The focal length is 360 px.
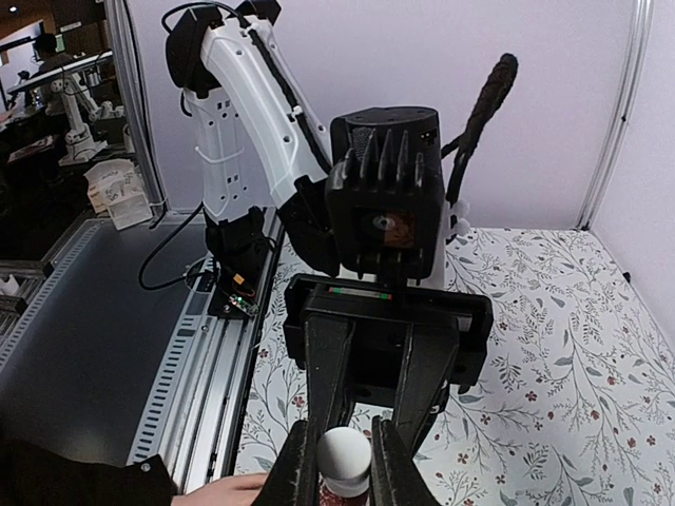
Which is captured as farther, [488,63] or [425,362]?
[488,63]

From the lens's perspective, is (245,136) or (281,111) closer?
(281,111)

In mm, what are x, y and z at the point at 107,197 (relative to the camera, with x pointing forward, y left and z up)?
(718, 543, 125)

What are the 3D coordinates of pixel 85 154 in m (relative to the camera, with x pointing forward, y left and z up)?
(1.040, 0.907, 0.346)

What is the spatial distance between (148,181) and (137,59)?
0.273 meters

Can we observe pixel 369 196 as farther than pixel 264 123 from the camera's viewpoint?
No

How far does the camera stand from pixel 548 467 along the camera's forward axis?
33.0 centimetres

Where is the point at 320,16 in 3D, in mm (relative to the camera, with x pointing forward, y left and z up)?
(528, 32, 403)

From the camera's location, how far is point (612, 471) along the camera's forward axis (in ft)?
1.002

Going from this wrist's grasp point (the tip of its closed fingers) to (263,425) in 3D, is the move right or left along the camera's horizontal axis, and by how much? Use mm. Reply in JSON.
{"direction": "left", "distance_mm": 94}

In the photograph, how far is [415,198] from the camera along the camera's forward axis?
0.097m

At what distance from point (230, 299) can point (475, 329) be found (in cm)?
45.3

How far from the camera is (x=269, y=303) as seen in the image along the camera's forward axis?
564 mm

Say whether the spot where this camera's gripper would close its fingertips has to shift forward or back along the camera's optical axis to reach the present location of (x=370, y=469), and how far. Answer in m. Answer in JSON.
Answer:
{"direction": "back", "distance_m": 0.026}

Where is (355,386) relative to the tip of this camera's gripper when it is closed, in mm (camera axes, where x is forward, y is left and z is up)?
(76, -7, -14)

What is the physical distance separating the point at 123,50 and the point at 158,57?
7.5cm

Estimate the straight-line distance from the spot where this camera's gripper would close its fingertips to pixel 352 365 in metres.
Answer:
0.064

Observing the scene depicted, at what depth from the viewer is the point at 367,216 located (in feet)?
0.363

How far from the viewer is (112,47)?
1.715 feet

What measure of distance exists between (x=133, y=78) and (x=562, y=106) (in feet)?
2.841

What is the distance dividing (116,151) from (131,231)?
1.854 ft

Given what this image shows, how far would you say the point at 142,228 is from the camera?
0.733 metres

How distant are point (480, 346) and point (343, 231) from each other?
0.303 feet

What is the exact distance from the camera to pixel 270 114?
28.1cm

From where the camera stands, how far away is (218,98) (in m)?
0.361

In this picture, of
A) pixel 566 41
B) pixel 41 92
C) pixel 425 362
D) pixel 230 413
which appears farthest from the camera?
pixel 41 92

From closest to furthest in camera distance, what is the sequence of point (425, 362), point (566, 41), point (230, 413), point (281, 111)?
point (425, 362), point (281, 111), point (230, 413), point (566, 41)
